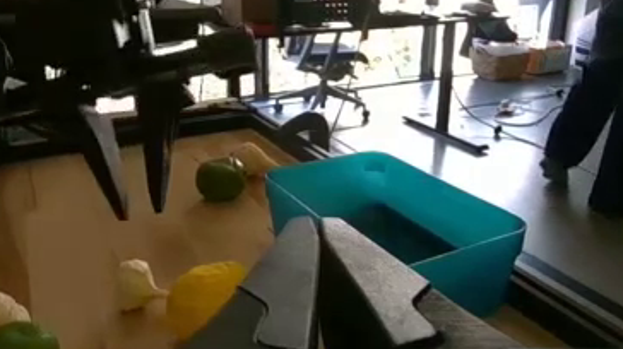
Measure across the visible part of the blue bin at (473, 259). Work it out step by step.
Real size: about 20.3 cm
Edges: (276, 169), (513, 268)
Size in pixels = sqrt((513 - 276)^2 + (268 - 169)^2) = 257 px
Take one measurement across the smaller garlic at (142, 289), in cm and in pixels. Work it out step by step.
Real size: about 3.3 cm
Edges: (142, 260), (142, 307)
Size in pixels = 307 - 260 = 47 px
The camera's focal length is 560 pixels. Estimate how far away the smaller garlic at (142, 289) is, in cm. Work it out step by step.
Distance = focal length * real size / size in pixels = 560 * 3.3 / 47 = 39.3 cm
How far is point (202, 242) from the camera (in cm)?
49.9
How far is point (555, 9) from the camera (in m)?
4.70
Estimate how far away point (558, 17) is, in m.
4.73
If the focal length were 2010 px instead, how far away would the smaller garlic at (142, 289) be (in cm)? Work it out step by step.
Distance = focal length * real size / size in pixels = 2010 * 3.3 / 47 = 141.1 cm
